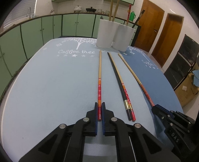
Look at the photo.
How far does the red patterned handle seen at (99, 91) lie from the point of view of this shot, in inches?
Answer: Around 5.9 in
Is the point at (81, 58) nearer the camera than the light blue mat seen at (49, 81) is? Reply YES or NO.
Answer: NO
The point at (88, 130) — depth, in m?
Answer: Around 0.061 m
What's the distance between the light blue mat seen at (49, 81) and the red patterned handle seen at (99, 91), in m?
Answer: Around 0.113 m
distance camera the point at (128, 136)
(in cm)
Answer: Around 4.8 cm
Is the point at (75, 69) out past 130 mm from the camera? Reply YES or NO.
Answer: YES
